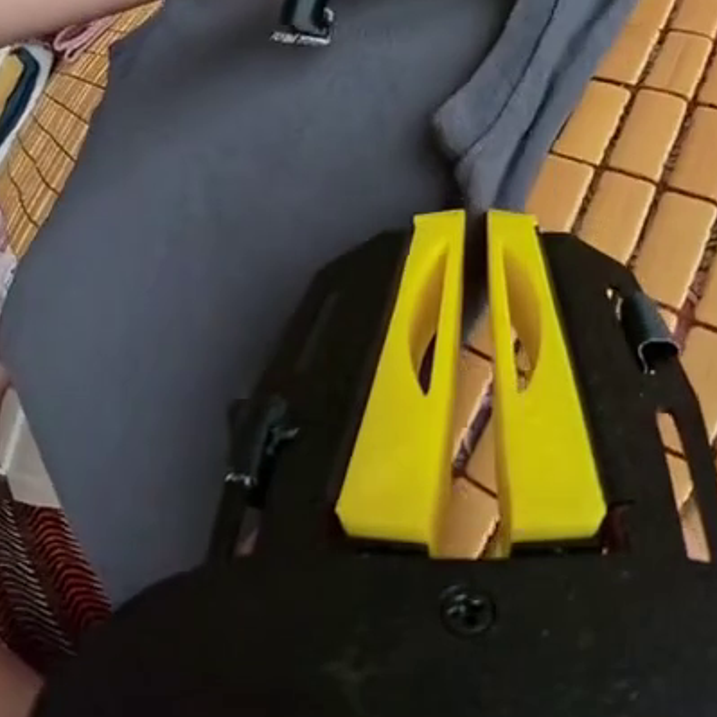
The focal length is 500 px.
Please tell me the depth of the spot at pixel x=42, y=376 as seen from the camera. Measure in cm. approximately 35.0 centimeters
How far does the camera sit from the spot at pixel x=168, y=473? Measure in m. approximately 0.238 meters
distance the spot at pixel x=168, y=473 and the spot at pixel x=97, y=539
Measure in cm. approximately 8.2 centimeters
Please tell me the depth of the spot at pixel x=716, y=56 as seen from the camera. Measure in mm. approximately 129 millimeters
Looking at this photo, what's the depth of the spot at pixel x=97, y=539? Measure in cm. approximately 26.9 centimeters
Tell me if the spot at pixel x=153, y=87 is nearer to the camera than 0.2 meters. no
